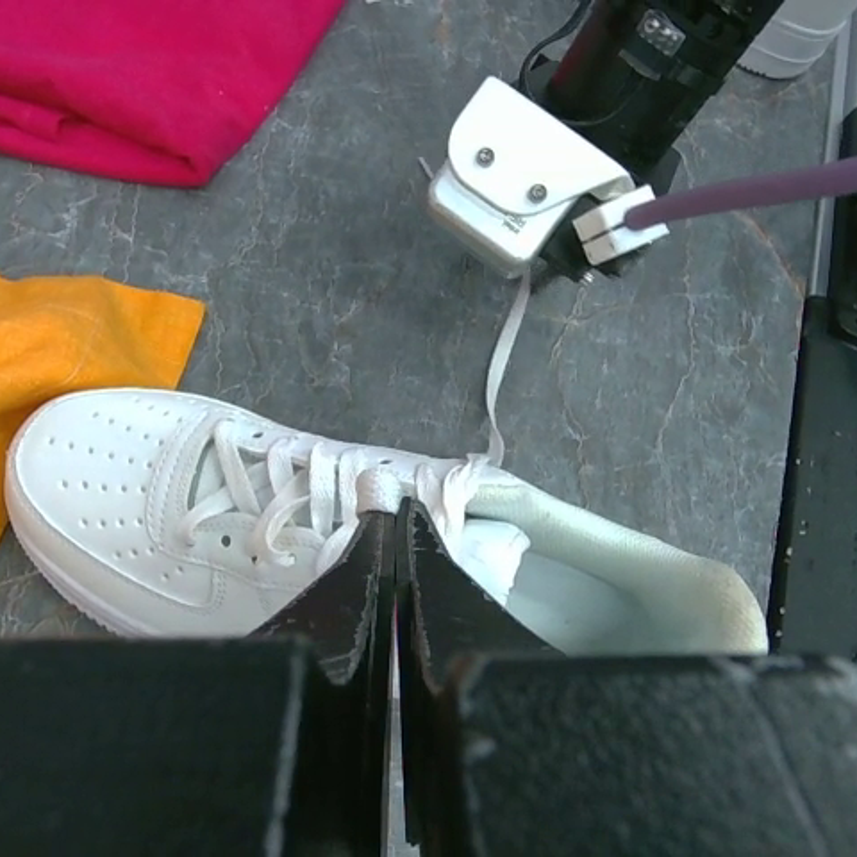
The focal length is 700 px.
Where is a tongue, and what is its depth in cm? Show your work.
Location: (491, 549)
Edge pixels: (460, 546), (516, 569)
Apparent size = sqrt((516 - 460)^2 + (569 - 546)^2) = 61 px
Actual size ≈ 1.9 cm
Depth = focal length * actual size / apparent size = 700 * 1.9 / 61 = 21.8 cm
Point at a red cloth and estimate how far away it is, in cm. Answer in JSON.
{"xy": [134, 90], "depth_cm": 35.8}
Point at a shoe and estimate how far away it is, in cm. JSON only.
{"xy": [177, 513], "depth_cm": 24.6}
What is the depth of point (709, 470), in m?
0.373
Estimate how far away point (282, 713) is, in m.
0.033
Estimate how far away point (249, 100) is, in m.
0.390
